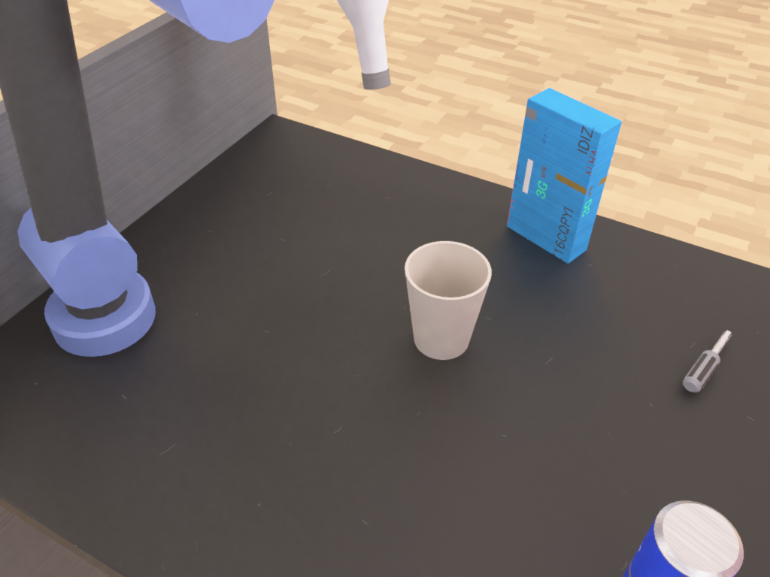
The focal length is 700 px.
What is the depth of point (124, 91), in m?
0.776
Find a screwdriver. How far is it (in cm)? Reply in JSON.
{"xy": [704, 366], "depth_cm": 68.1}
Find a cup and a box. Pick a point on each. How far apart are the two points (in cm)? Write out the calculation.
Cup: pixel (447, 279), depth ≈ 71.2 cm
Box: pixel (561, 172), depth ≈ 75.2 cm
Difference in the image plane ≈ 17.0 cm
Depth difference = 75.2 - 71.2 = 4.0 cm
Distance = sqrt(difference in the image plane^2 + depth difference^2) = sqrt(17.0^2 + 4.0^2) = 17.5 cm
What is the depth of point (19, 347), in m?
0.715
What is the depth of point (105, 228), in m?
0.648
